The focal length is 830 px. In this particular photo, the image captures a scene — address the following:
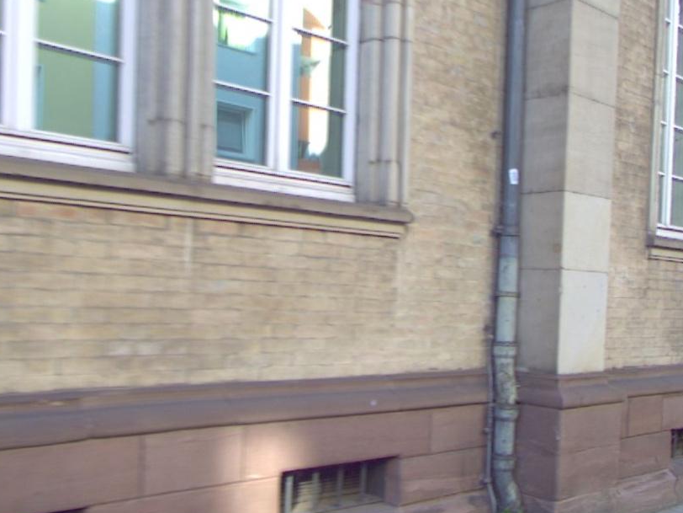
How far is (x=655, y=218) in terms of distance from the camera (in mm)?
5900

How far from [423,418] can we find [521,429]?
756 millimetres

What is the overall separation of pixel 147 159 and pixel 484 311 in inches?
92.5

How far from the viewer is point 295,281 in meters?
4.05

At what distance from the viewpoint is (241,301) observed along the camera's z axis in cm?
381

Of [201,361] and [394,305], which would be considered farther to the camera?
[394,305]

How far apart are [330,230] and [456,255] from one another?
40.1 inches

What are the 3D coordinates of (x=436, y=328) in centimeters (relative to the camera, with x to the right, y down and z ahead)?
(53, 40, 478)

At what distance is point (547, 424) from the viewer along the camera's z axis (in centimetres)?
488

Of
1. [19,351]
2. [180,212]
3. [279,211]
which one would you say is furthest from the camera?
[279,211]

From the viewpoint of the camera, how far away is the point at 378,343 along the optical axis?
14.7 feet

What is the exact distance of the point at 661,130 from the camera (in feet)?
19.5

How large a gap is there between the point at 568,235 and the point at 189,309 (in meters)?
2.44

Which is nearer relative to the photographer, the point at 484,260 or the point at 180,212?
the point at 180,212

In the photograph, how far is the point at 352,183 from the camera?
4.64 meters

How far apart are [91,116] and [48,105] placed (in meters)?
0.20

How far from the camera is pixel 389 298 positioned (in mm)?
4522

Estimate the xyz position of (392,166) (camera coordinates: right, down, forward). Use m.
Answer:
(0.26, -0.46, 4.54)

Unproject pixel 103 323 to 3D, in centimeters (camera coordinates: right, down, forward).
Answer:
(-97, 26, 333)

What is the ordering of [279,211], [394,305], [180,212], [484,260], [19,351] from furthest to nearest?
[484,260], [394,305], [279,211], [180,212], [19,351]

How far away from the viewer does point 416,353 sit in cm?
466

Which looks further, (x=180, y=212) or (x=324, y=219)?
(x=324, y=219)

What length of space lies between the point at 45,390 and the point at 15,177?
79 cm
